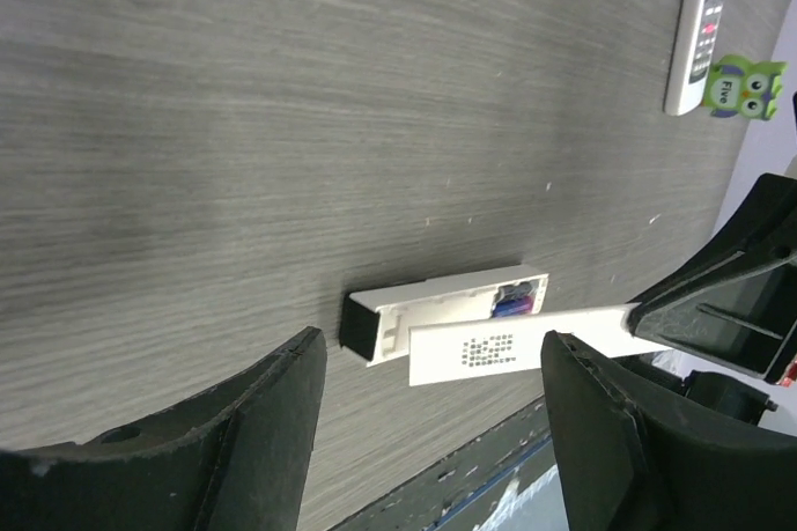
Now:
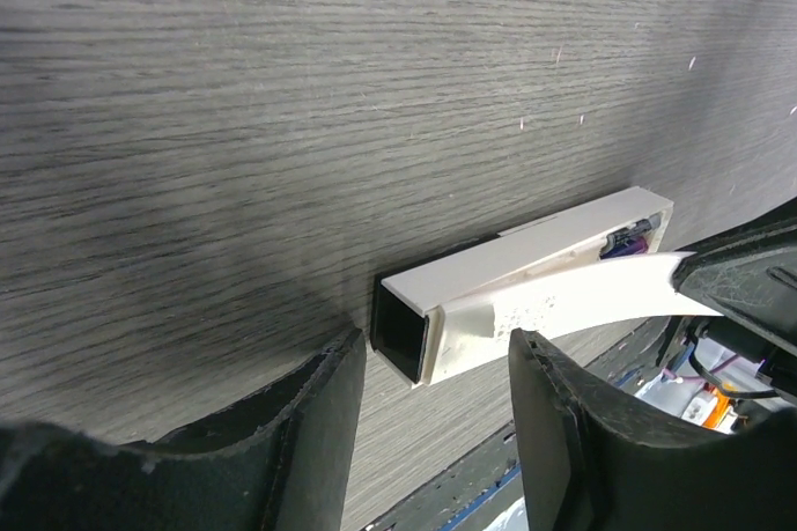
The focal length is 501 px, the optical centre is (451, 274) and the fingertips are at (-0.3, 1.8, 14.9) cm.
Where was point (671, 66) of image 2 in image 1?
[532, 188]
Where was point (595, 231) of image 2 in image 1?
[491, 283]
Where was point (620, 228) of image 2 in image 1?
[508, 284]
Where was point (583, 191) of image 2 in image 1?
[480, 268]
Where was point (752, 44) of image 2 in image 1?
[596, 175]
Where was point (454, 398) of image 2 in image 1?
[392, 422]
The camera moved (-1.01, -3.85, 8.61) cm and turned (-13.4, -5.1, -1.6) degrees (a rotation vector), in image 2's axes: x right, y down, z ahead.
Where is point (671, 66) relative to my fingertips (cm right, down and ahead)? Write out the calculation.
Same point in image 1: (532, 188)
Lens distortion: small
Without the rotation = (532, 188) rotated by (13.4, 5.1, 1.6) degrees = (591, 60)
Parallax in x = 591 - 671 = -80 px
Pixels from centre = 591 - 451 = 140 px
Depth = (focal length · move right - pixels from centre · move ahead) / parallax = (501 · (-1.01) - 140 · 8.61) / (-80) = (-506.01 - 1205.4) / (-80) = -1711.41 / (-80) = 21.4 cm
Right of the camera ≈ 9.6 cm
Down from the camera ≈ -9.0 cm
Offset = (right, down, depth) - fingertips = (9.6, -9.0, 21.4) - (-0.3, 1.8, 14.9) = (9.9, -10.8, 6.5) cm
Would closing now pinch that exact spot? no
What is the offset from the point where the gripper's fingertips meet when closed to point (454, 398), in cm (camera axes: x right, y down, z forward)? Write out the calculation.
Same point in image 1: (392, 422)
Lens distortion: small
Without the rotation = (392, 422) rotated by (13.4, 5.1, 1.6) degrees = (436, 299)
Parallax in y = 299 - 398 = -99 px
Pixels from centre = 299 - 274 = 25 px
Depth = (focal length · move down - pixels from centre · move ahead) / parallax = (501 · (-3.85) - 25 · 8.61) / (-99) = (-1928.85 - 215.25) / (-99) = -2144.1 / (-99) = 21.7 cm
Right of the camera = (x - centre x) · depth / focal length = (454 - 451) · 21.7 / 501 = 0.1 cm
Down from the camera = (y - centre y) · depth / focal length = (398 - 274) · 21.7 / 501 = 5.4 cm
Offset = (right, down, depth) - fingertips = (0.1, 5.4, 21.7) - (-0.3, 1.8, 14.9) = (0.4, 3.6, 6.8) cm
Would closing now pinch that exact spot? no
